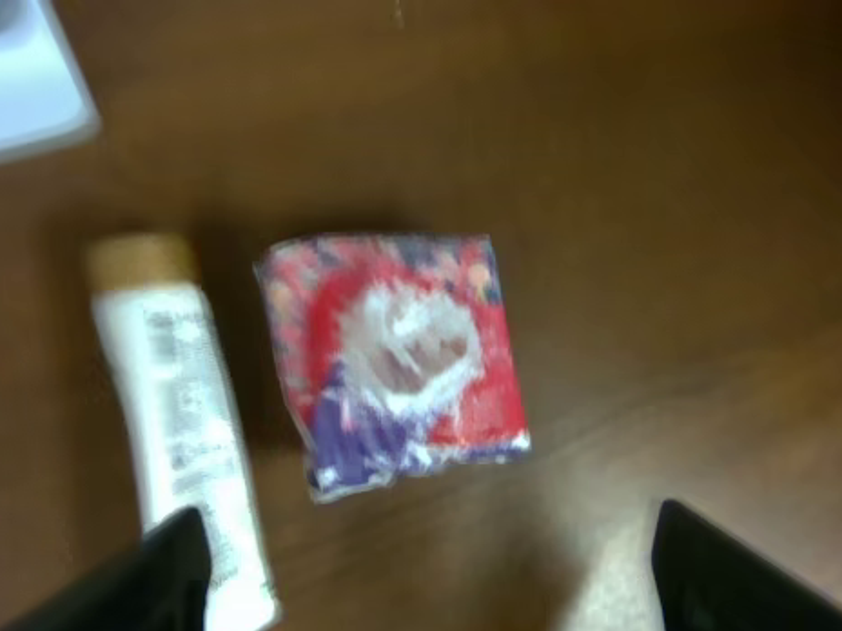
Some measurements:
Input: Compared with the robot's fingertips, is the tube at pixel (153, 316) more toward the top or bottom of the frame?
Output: top
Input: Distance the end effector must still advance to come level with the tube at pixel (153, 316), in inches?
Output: 7.3 in
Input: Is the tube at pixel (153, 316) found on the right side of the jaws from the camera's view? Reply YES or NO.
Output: NO
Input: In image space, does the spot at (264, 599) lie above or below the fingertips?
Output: below
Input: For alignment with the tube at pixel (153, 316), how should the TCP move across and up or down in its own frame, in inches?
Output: 5.3 in left / 1.8 in down
